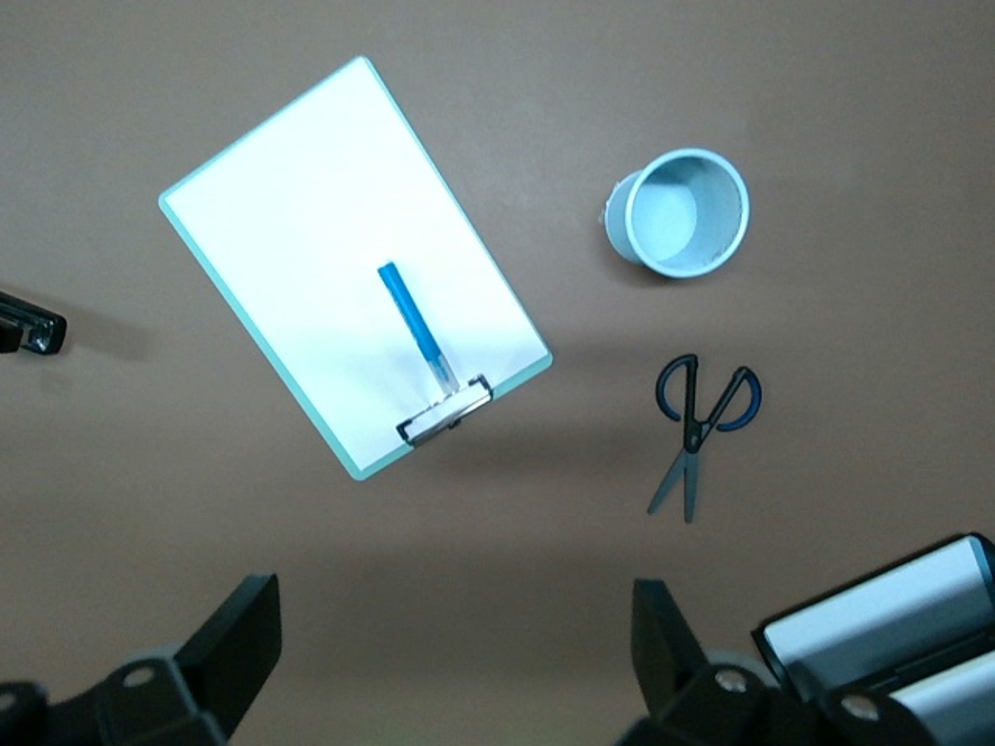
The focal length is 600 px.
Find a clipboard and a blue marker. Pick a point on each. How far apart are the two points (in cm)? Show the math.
Clipboard: pixel (330, 193), depth ≈ 52.2 cm
Blue marker: pixel (389, 272), depth ≈ 52.1 cm
Difference in the image plane ≈ 8.7 cm
Depth difference = 52.2 − 52.1 = 0.1 cm
Distance = √(difference in the image plane² + depth difference²) = √(8.7² + 0.1²) = 8.7 cm
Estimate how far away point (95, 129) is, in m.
0.513
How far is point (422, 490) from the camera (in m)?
0.577
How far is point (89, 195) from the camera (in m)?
0.523
